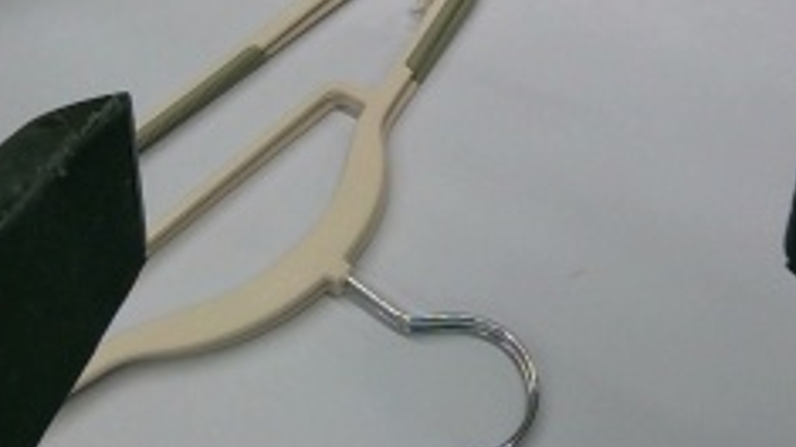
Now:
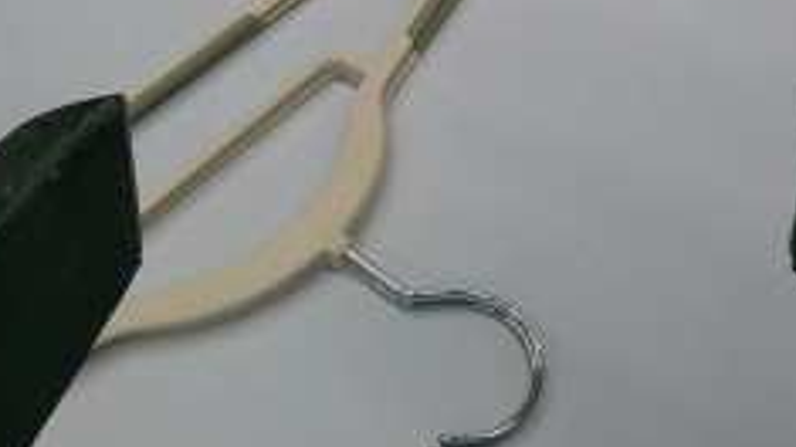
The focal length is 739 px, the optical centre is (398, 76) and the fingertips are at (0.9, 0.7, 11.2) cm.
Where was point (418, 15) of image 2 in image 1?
[417, 45]
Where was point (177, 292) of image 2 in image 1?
[182, 319]
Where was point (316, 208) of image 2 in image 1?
[318, 235]
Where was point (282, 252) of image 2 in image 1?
[284, 278]
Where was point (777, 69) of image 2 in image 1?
[766, 97]
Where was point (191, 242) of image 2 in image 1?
[195, 269]
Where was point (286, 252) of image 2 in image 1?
[288, 278]
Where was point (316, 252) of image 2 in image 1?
[317, 278]
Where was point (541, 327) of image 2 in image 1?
[537, 350]
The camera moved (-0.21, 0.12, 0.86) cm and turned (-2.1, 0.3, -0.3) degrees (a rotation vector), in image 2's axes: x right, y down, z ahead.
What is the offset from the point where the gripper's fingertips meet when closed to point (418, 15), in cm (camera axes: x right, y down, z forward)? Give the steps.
In image 1: (417, 45)
Lens distortion: small
Without the rotation = (417, 45) rotated by (2.1, -0.3, 0.3) degrees = (413, 18)
Shift in x = 413 - 418 = -5 px, too small to triangulate
Depth: about 33.9 cm
Right of the camera = (x - centre x) * depth / focal length = (418 - 398) * 33.9 / 739 = 0.9 cm
Down from the camera = (y - centre y) * depth / focal length = (15 - 76) * 33.9 / 739 = -2.8 cm
From the fingertips = (right, down, depth) - fingertips = (0.9, -2.8, 33.9) - (0.9, 0.7, 11.2) = (0.0, -3.5, 22.7) cm
Is that point where the fingertips would close? no
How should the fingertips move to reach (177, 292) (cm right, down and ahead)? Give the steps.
In image 1: (182, 319)
Lens distortion: small
Without the rotation = (182, 319) rotated by (2.1, -0.3, 0.3) degrees = (179, 289)
Shift in y = 289 - 292 = -3 px, too small to triangulate
Depth: about 24.1 cm
Right of the camera = (x - centre x) * depth / focal length = (177 - 398) * 24.1 / 739 = -7.2 cm
Down from the camera = (y - centre y) * depth / focal length = (292 - 76) * 24.1 / 739 = 7.0 cm
From the fingertips = (right, down, depth) - fingertips = (-7.2, 7.0, 24.1) - (0.9, 0.7, 11.2) = (-8.1, 6.3, 12.9) cm
Is that point where the fingertips would close? no
